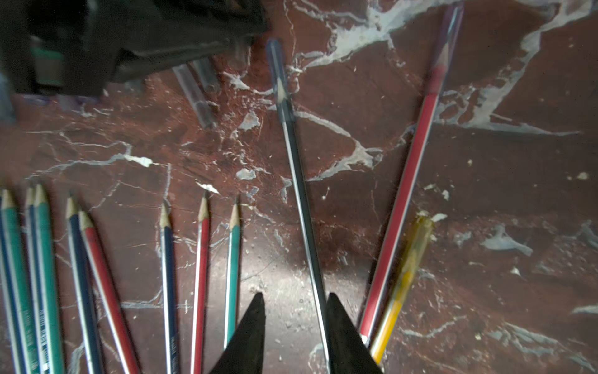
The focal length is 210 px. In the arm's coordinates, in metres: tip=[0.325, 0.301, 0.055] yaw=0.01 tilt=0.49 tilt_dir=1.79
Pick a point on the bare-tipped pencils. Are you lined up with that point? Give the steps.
Bare-tipped pencils: at (201, 259)
Spot straight below the gripper: (302, 270)
Offset right in the picture ≈ -0.066 m
Offset up in the picture ≈ 0.005 m
Picture right, in the arm's axes = (cos(yaw), sin(yaw)) = (cos(0.01), sin(0.01)) = (1.000, 0.010)
Picture up, in the arm's axes = (-sin(yaw), cos(yaw)) = (-0.010, 1.000)
Move = offset right · picture right + offset up · picture up = -0.066 · (1.000, 0.010) + 0.005 · (-0.010, 1.000) = (-0.066, 0.004) m
Target = tip + move = (0.325, 0.301) + (-0.066, 0.004) = (0.259, 0.305) m
Length of the move = √((-0.066)² + 0.004²) = 0.066 m
Lined up (within 0.02 m)? 0.066 ≥ 0.02, so no
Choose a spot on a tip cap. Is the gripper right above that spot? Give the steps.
Tip cap: at (276, 65)
Spot straight below the gripper: (302, 270)
Offset right in the picture ≈ -0.016 m
Offset up in the picture ≈ 0.119 m
Picture right, in the arm's axes = (cos(yaw), sin(yaw)) = (cos(0.01), sin(0.01)) = (1.000, 0.010)
Picture up, in the arm's axes = (-sin(yaw), cos(yaw)) = (-0.010, 1.000)
Move = offset right · picture right + offset up · picture up = -0.016 · (1.000, 0.010) + 0.119 · (-0.010, 1.000) = (-0.017, 0.119) m
Target = tip + move = (0.325, 0.301) + (-0.017, 0.119) = (0.308, 0.420) m
Length of the move = √((-0.017)² + 0.119²) = 0.120 m
Lined up (within 0.02 m)? 0.120 ≥ 0.02, so no
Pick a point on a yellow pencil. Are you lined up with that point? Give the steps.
Yellow pencil: at (404, 275)
Spot straight below the gripper: (302, 270)
Offset right in the picture ≈ 0.060 m
Offset up in the picture ≈ 0.002 m
Picture right, in the arm's axes = (cos(yaw), sin(yaw)) = (cos(0.01), sin(0.01)) = (1.000, 0.010)
Picture up, in the arm's axes = (-sin(yaw), cos(yaw)) = (-0.010, 1.000)
Move = offset right · picture right + offset up · picture up = 0.060 · (1.000, 0.010) + 0.002 · (-0.010, 1.000) = (0.060, 0.003) m
Target = tip + move = (0.325, 0.301) + (0.060, 0.003) = (0.385, 0.304) m
Length of the move = √(0.060² + 0.003²) = 0.060 m
Lined up (within 0.02 m)? 0.060 ≥ 0.02, so no
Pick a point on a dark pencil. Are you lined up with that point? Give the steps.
Dark pencil: at (298, 181)
Spot straight below the gripper: (302, 270)
Offset right in the picture ≈ -0.002 m
Offset up in the picture ≈ 0.053 m
Picture right, in the arm's axes = (cos(yaw), sin(yaw)) = (cos(0.01), sin(0.01)) = (1.000, 0.010)
Picture up, in the arm's axes = (-sin(yaw), cos(yaw)) = (-0.010, 1.000)
Move = offset right · picture right + offset up · picture up = -0.002 · (1.000, 0.010) + 0.053 · (-0.010, 1.000) = (-0.003, 0.053) m
Target = tip + move = (0.325, 0.301) + (-0.003, 0.053) = (0.322, 0.354) m
Length of the move = √((-0.003)² + 0.053²) = 0.053 m
Lined up (within 0.02 m)? 0.053 ≥ 0.02, so no
